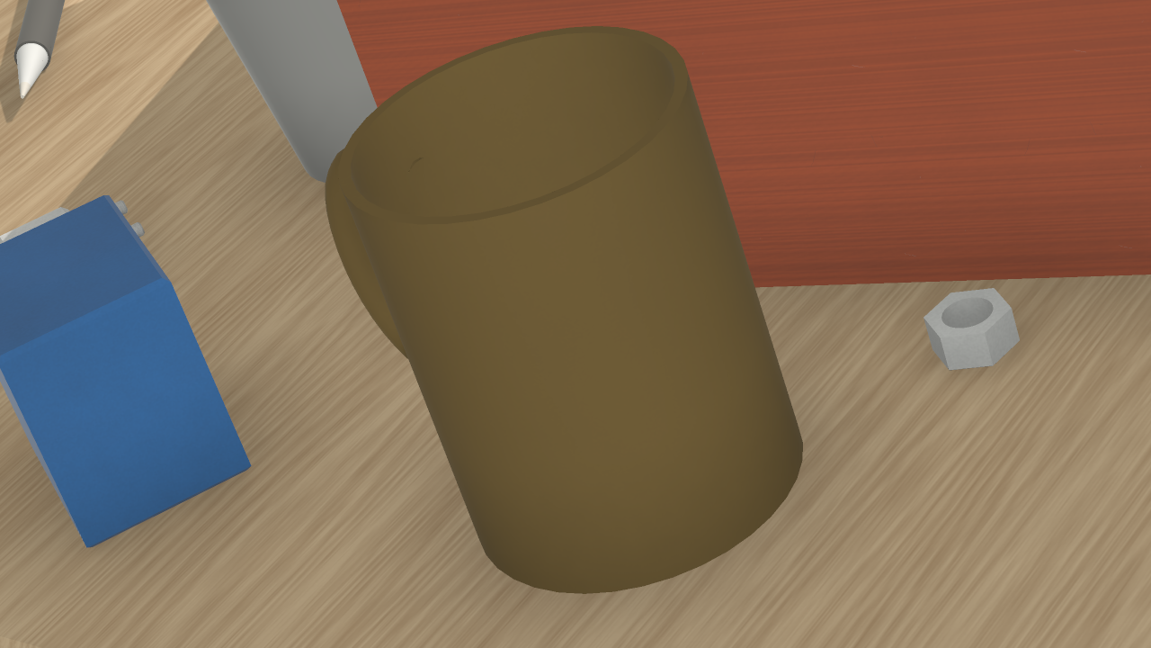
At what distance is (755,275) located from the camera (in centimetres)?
78.0

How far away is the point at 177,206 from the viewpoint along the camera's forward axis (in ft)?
3.022

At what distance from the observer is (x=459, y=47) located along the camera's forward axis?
770 millimetres

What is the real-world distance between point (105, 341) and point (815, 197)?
0.185 metres

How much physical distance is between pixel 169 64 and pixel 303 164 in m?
0.124

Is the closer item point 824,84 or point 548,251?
point 548,251

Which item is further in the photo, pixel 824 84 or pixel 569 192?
pixel 824 84

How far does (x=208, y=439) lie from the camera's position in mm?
771

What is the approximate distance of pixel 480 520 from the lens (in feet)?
2.305

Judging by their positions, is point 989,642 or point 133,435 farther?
point 133,435

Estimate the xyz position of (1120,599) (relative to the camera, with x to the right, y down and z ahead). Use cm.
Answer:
(11.8, 6.0, 63.5)

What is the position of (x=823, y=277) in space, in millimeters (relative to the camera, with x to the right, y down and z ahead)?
(65, -12, 772)

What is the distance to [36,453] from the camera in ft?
2.640

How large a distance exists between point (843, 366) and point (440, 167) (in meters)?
0.115

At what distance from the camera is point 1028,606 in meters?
0.642

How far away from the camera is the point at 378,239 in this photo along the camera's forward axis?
2.155 ft

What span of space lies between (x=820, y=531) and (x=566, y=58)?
0.419 ft

